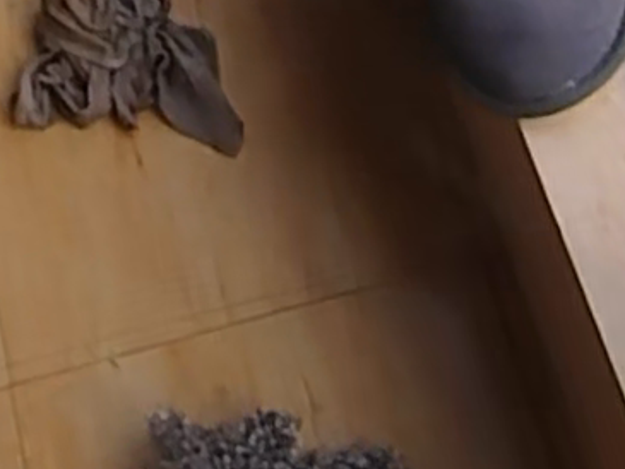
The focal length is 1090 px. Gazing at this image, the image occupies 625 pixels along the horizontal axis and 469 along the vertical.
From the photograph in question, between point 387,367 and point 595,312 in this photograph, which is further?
point 387,367

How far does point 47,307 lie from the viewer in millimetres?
682

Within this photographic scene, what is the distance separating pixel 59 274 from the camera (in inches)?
27.10

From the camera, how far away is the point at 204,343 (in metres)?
0.671

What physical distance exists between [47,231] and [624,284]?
1.202 feet

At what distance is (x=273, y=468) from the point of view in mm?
608

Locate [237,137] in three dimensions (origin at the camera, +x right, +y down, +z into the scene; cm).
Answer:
(-4.9, -6.4, 71.7)

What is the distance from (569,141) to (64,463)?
0.346m

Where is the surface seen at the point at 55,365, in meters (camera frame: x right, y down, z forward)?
(-0.156, 0.079, 0.670)

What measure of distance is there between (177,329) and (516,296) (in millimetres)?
210

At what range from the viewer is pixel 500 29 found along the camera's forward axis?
531 mm

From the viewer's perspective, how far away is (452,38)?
0.551 metres

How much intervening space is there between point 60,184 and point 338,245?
0.184 m

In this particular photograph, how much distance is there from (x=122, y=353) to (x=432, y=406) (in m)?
0.190

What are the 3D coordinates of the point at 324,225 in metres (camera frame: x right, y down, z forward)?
(0.008, -0.006, 0.698)

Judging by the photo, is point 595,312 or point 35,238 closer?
point 595,312

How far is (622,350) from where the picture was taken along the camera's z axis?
507 mm

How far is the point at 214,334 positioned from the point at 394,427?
0.403 feet

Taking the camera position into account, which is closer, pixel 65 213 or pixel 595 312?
pixel 595 312

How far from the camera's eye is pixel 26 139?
28.34 inches

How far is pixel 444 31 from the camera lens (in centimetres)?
55.6
